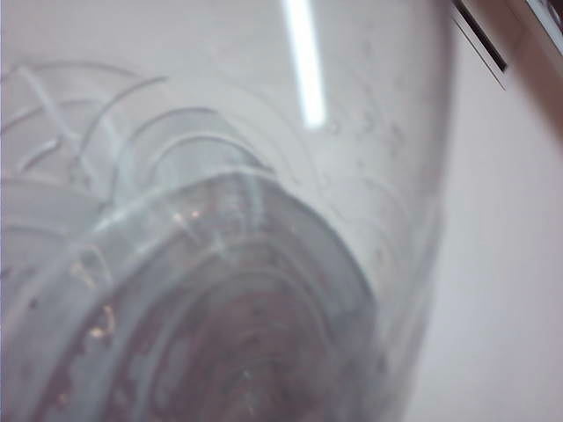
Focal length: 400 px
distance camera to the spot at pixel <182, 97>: 22 centimetres
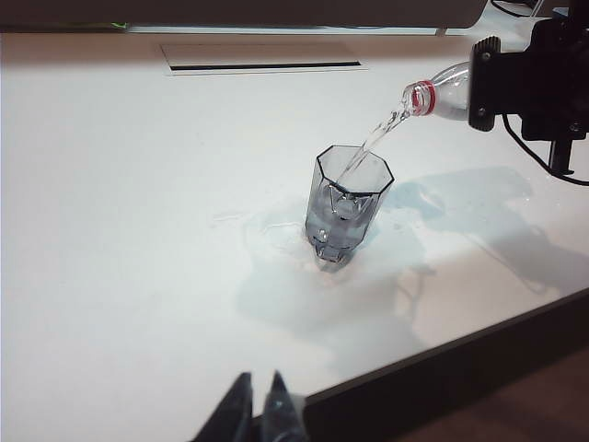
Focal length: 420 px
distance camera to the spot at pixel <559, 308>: 55 centimetres
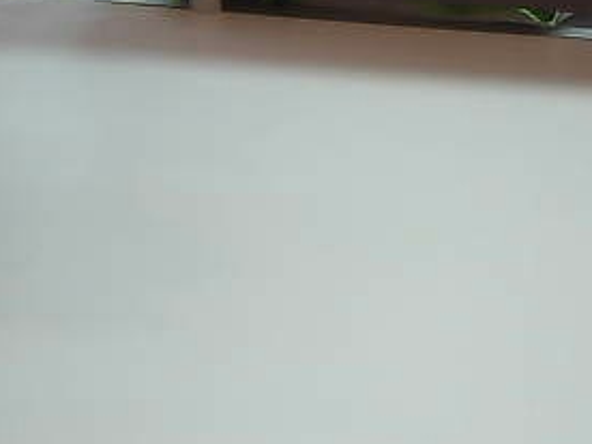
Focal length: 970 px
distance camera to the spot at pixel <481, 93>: 65 centimetres
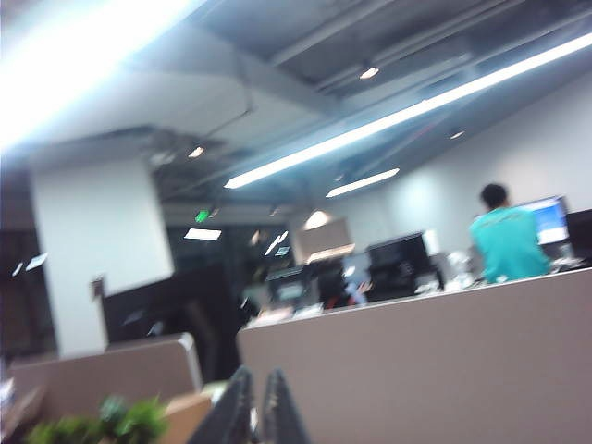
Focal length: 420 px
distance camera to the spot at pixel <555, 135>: 410 centimetres
